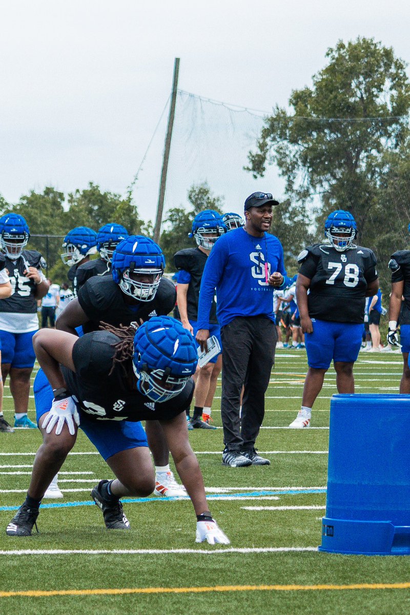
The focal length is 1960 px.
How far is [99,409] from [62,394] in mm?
433

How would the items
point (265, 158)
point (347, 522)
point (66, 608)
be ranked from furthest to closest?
point (265, 158) → point (347, 522) → point (66, 608)

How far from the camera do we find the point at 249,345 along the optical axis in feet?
46.7

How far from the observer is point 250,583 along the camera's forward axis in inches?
293

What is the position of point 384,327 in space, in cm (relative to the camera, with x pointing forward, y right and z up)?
(5987, 548, -60)

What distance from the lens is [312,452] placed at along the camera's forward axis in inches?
598

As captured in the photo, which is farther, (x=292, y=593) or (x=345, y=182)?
(x=345, y=182)

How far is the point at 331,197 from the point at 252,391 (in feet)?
163

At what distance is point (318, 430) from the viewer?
710 inches

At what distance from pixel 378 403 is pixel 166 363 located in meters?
1.20

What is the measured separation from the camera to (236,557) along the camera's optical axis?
8.30 meters

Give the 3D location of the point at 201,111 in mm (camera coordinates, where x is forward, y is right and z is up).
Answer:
(48844, -96, 4894)

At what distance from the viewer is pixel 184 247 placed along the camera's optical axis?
60969mm

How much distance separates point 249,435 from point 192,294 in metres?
4.80

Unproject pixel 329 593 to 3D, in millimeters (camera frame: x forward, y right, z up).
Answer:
(7176, 456, -1048)

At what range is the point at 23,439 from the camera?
16.8 m

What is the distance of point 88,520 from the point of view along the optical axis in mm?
10359

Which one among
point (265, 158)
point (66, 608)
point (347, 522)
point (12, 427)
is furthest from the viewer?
point (265, 158)

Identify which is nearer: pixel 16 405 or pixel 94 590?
pixel 94 590

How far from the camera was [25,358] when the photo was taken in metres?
18.8

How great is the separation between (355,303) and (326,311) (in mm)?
281

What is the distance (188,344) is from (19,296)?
10.7 m
